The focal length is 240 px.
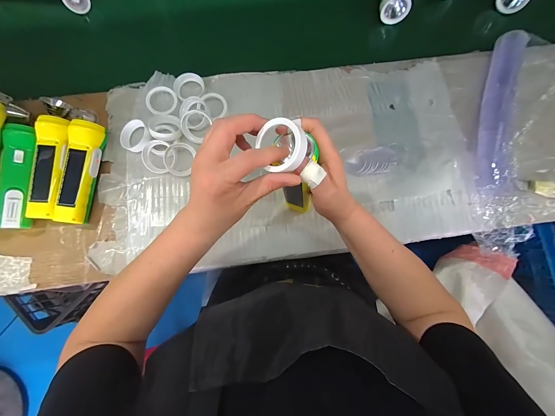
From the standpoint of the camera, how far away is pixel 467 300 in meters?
0.542

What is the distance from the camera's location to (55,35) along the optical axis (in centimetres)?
53.6

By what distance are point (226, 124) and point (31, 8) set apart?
25.67 inches

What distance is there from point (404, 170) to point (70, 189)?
1.806ft

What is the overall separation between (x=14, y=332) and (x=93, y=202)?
1.221 m

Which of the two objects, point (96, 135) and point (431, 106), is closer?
point (96, 135)

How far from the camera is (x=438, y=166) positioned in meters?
0.426

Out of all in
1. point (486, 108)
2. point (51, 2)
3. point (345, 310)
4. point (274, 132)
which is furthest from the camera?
point (51, 2)

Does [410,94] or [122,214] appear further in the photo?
[410,94]

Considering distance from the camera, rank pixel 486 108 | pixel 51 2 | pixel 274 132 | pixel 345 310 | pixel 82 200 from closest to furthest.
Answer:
pixel 345 310, pixel 274 132, pixel 82 200, pixel 486 108, pixel 51 2

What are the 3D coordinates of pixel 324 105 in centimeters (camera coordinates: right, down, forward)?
(8.6, -18.5, 44.1)

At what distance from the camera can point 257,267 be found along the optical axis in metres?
0.476

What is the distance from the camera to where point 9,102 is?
0.411 meters

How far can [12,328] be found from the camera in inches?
42.11

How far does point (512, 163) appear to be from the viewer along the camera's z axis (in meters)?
0.382

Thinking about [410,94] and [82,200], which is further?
[410,94]

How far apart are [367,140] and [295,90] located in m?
0.159

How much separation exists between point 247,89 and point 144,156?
0.710ft

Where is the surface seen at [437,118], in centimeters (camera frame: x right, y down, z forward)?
(29.1, -16.3, 44.0)

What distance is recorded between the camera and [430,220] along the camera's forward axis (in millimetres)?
409

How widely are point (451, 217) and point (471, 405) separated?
0.989 feet

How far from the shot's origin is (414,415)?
0.171 metres

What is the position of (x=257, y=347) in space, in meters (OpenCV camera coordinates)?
(-0.017, 0.123, 0.214)
